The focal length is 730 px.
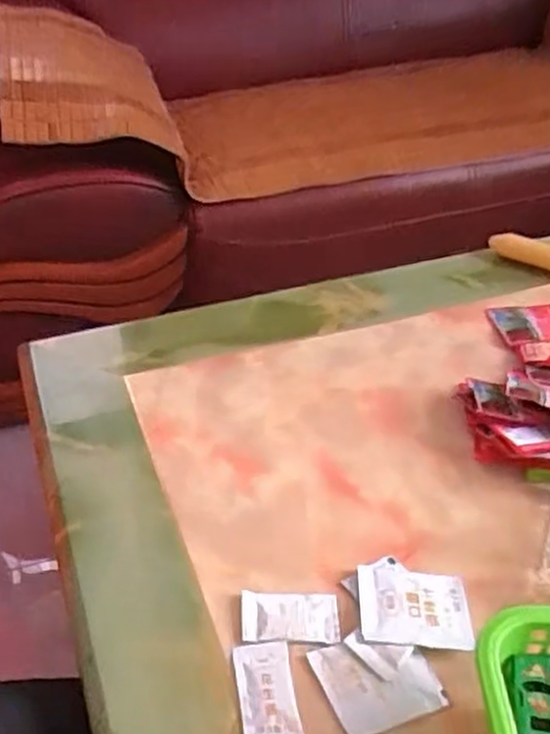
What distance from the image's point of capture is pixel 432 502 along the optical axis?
0.644m

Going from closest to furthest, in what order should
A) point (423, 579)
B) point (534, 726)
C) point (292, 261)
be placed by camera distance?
point (534, 726), point (423, 579), point (292, 261)

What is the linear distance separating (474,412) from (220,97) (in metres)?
1.026

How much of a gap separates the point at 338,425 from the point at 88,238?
611 millimetres

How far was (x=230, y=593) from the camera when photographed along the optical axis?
1.858 ft

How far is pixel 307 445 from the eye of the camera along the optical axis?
0.677m

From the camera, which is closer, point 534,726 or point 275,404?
point 534,726

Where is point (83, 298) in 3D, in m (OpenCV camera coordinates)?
(-0.317, -0.112, 1.170)

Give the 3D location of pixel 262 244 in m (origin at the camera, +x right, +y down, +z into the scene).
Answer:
(-0.026, -0.202, 1.222)

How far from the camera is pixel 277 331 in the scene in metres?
0.803

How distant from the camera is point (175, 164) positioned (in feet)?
3.620

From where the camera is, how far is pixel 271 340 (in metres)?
0.798

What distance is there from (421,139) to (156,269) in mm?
529

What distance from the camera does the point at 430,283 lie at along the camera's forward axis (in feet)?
2.874

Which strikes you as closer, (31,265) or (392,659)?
(392,659)

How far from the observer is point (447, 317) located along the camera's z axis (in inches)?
32.97

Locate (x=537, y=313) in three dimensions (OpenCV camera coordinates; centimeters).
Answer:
(27.9, -5.7, 84.2)

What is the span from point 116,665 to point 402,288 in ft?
1.751

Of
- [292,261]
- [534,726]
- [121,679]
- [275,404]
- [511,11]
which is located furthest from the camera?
[511,11]

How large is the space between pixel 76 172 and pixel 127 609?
734mm

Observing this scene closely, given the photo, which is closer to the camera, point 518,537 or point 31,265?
point 518,537

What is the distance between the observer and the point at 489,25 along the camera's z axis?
177.0 cm

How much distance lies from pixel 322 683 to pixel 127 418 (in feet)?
0.972
